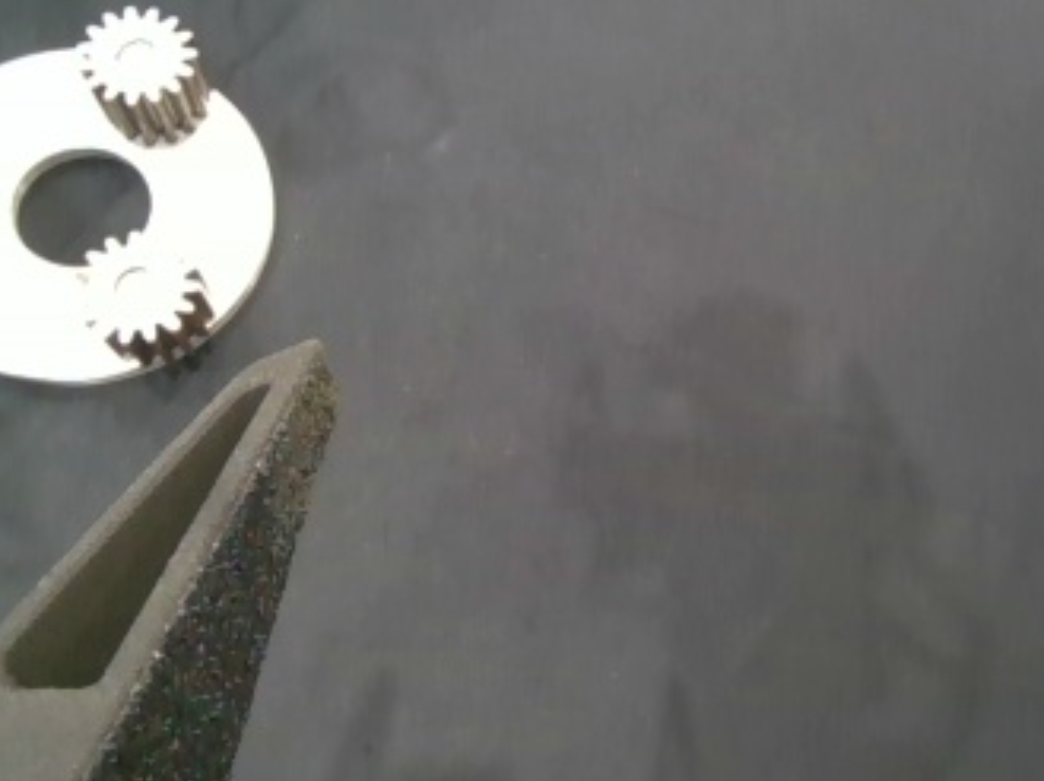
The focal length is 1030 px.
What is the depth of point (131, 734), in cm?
7.5
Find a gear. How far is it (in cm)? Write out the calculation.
Location: (138, 58)
Edges: (96, 92), (199, 58)
Apparent size = √((199 − 96)² + (92 − 58)²) = 108 px
Physical size ≈ 3.8 cm
Depth = focal length × physical size / apparent size = 1030 × 3.8 / 108 = 36.2 cm
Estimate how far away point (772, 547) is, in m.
0.396
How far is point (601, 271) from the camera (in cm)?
41.9
